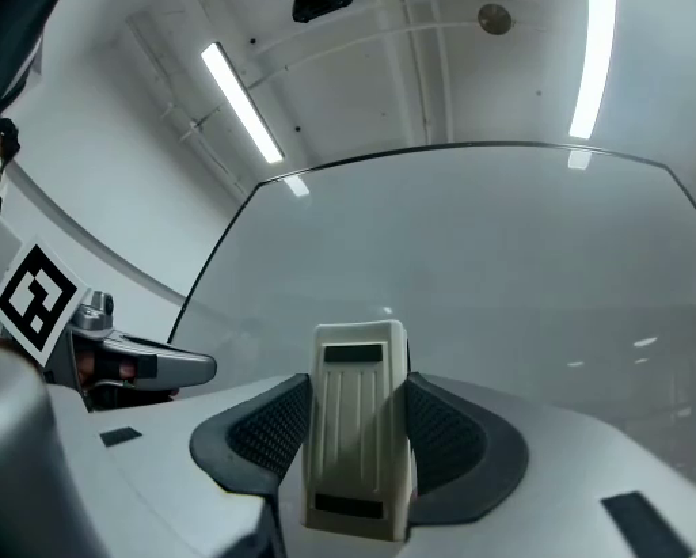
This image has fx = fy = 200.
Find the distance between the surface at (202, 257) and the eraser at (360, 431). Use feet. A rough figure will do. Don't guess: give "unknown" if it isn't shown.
10 ft
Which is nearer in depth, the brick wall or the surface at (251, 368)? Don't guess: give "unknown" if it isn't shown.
unknown
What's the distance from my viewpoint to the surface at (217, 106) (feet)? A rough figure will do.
5 ft
